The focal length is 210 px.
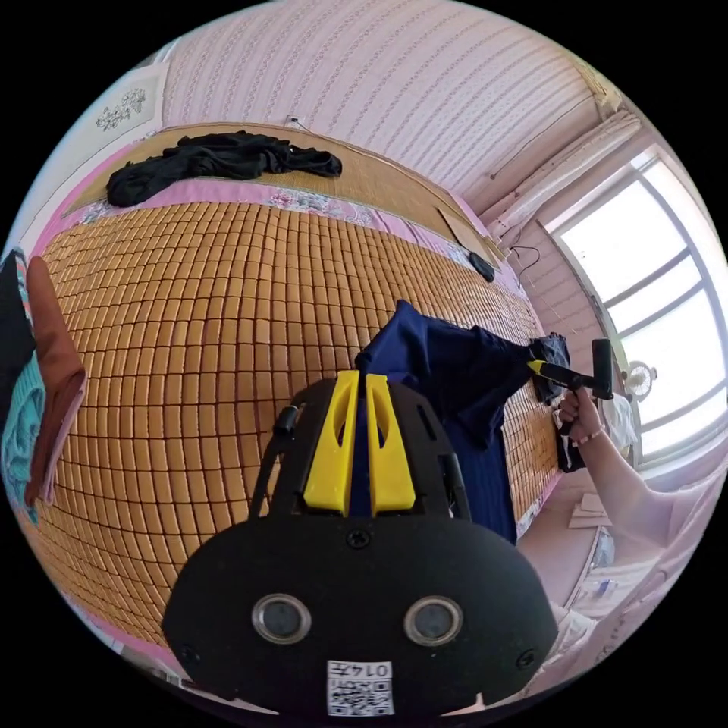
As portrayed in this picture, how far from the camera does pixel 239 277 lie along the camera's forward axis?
342 millimetres

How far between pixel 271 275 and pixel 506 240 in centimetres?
237.0

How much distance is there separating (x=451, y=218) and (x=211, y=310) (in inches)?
52.81

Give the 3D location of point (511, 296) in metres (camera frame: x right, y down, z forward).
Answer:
(0.848, -0.434, 1.029)

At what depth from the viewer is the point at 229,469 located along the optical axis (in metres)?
0.24

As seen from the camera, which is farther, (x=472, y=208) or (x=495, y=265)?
(x=472, y=208)

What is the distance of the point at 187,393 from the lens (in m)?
0.25

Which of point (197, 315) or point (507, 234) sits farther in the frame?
point (507, 234)

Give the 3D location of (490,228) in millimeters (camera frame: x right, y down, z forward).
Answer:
(1224, -1398, 1611)

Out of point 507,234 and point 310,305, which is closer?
point 310,305

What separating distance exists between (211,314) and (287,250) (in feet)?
0.77

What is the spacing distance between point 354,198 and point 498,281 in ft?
2.87

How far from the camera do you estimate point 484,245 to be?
1146 millimetres

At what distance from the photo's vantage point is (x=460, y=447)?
43.7 centimetres

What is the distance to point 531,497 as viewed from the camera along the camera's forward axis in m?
0.53

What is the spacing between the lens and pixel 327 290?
43.0cm

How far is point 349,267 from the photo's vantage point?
1.597ft

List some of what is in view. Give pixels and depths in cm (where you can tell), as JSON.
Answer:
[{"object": "dark blue short sleeve shirt", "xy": [447, 379]}, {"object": "black garment", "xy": [212, 159]}, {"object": "bamboo mat", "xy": [197, 326], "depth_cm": 28.0}]
